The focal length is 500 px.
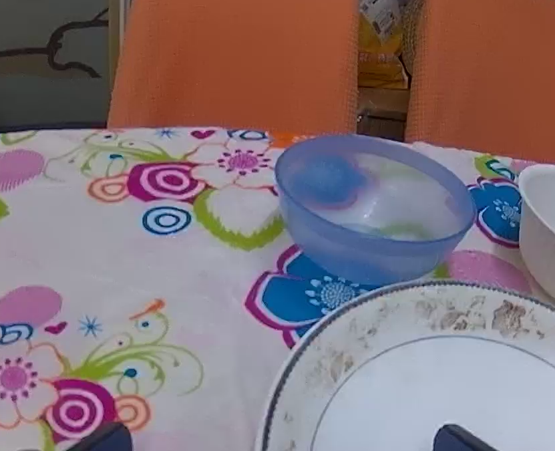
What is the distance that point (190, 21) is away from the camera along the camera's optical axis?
714 mm

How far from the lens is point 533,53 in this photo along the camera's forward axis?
2.565 feet

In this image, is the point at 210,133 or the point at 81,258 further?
the point at 210,133

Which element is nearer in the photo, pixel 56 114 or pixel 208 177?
pixel 208 177

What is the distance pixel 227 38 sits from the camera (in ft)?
2.376

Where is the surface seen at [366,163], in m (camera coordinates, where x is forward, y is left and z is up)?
(0.281, -0.050, 0.036)

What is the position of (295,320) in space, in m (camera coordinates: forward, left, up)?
(0.219, -0.008, -0.042)

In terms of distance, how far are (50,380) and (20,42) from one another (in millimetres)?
1315

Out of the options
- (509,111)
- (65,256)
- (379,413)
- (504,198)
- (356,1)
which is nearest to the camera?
(379,413)

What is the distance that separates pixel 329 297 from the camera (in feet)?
0.764

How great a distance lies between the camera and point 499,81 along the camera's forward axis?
790 millimetres

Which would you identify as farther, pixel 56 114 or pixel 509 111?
pixel 56 114

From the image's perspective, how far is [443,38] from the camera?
759 millimetres

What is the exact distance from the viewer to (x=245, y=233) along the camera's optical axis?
0.878 feet

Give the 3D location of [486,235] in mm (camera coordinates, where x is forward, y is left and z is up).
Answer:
(296, -132, -3)

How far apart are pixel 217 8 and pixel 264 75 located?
0.427ft

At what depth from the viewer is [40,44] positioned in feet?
3.921

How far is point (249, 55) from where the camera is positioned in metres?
0.731

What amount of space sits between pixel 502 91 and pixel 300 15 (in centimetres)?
37.4

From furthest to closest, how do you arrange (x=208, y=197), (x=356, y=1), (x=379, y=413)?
(x=356, y=1) > (x=208, y=197) > (x=379, y=413)

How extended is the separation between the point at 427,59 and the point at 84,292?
27.98 inches

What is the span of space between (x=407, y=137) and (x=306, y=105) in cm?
18.4

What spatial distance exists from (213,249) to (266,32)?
560 millimetres
